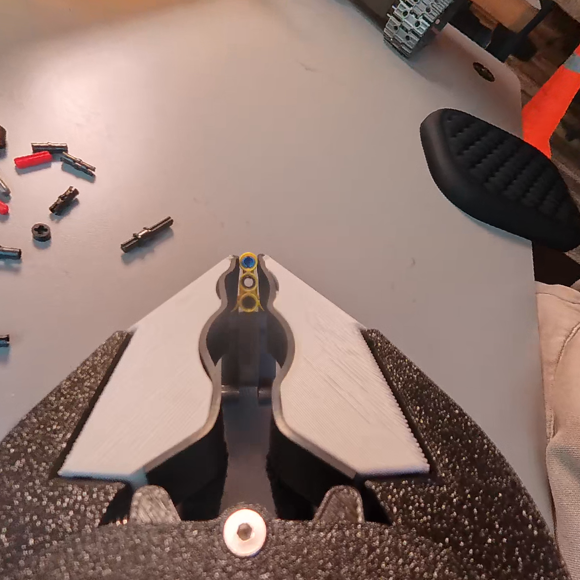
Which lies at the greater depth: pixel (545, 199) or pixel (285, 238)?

pixel (545, 199)

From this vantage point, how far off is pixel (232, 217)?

around 21.2 centimeters

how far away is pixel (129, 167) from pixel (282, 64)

around 18.7 centimeters

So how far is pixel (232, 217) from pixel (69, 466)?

around 16.8 centimeters

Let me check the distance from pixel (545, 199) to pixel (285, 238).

around 27.8 centimeters

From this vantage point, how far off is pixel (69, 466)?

around 6.0 centimeters

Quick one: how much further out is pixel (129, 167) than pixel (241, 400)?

around 3.1 centimeters

